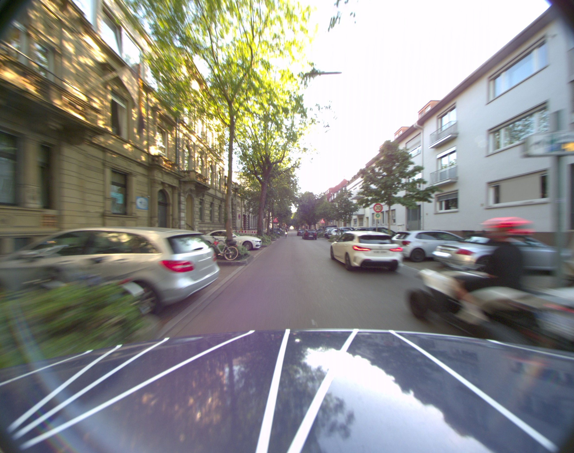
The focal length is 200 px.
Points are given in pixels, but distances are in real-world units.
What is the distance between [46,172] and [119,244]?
23.7 ft

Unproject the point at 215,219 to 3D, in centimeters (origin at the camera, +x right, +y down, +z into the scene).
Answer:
(-801, -99, 2233)

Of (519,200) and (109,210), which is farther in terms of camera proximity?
(519,200)

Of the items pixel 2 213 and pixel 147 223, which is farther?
pixel 147 223

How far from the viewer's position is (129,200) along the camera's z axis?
34.9 ft

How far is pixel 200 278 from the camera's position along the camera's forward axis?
3.95 meters

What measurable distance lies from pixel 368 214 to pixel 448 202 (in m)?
13.0

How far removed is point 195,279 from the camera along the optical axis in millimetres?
3770

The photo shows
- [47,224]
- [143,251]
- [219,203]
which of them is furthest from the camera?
[219,203]

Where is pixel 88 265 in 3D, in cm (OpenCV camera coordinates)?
(-335, 62, 338)

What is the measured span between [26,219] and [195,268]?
23.3 feet

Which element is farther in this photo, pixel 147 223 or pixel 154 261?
pixel 147 223

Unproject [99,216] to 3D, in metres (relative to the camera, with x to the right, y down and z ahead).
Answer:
(-8.40, -0.54, 8.96)

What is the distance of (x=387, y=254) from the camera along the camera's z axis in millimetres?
6234

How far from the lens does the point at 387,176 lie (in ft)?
42.3

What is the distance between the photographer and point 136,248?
3.44m

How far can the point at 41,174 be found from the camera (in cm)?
717

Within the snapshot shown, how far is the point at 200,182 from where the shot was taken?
16.4 m

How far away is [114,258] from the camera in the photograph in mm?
3553

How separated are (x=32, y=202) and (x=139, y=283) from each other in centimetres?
696

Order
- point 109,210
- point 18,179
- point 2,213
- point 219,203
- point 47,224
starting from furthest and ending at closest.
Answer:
point 219,203 > point 109,210 > point 47,224 > point 18,179 > point 2,213

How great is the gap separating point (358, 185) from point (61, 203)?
3435 centimetres

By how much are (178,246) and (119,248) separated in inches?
40.5
